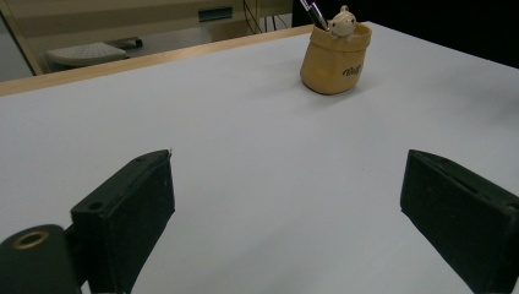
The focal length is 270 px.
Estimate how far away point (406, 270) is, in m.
0.180
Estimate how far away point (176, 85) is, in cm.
36.2
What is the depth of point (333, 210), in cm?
21.5
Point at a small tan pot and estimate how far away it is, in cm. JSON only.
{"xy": [332, 65], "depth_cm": 33.3}
